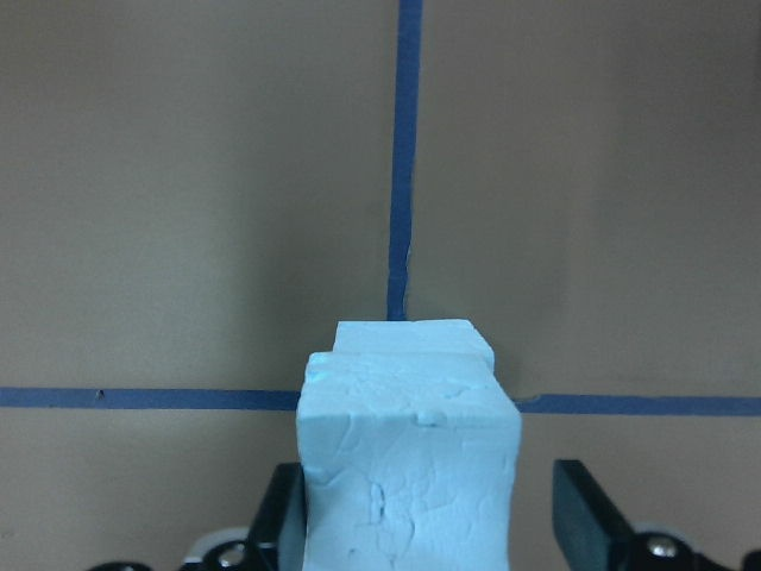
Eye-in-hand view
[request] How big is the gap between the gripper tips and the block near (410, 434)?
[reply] 1.5 cm away.
